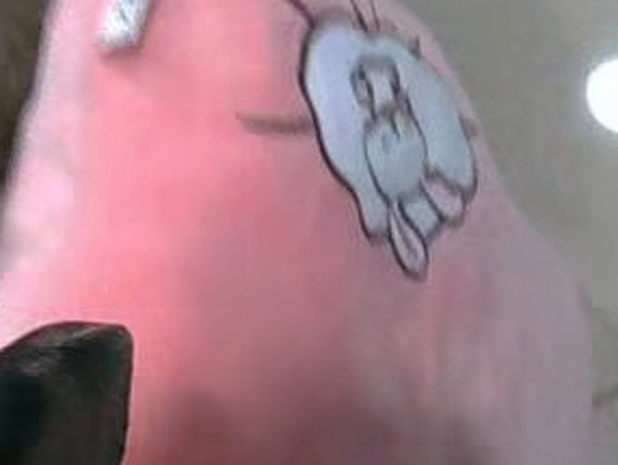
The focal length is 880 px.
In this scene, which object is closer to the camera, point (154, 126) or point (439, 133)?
point (154, 126)

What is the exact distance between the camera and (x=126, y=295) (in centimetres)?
18.5

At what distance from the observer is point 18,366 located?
82 mm

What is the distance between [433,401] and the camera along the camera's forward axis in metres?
0.24

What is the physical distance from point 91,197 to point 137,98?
0.087 ft

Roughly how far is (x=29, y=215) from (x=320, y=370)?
0.08 meters

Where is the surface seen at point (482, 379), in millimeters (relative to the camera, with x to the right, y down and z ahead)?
(54, 46, 272)

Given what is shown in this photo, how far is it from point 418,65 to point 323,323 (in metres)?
0.09

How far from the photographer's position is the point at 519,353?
0.972 ft

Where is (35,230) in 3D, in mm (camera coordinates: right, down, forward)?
(-62, 0, 201)

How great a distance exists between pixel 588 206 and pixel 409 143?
0.33 meters

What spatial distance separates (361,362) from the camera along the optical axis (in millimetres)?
214

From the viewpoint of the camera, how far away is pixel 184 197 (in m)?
0.20

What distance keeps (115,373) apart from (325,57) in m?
0.14

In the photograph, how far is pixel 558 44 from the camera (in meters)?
0.58

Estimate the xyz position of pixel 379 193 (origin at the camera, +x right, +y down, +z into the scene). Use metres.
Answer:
(0.018, -0.010, 0.228)

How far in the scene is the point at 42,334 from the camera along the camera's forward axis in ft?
0.31

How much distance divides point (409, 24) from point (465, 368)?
0.10 m

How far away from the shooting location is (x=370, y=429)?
21.8 cm
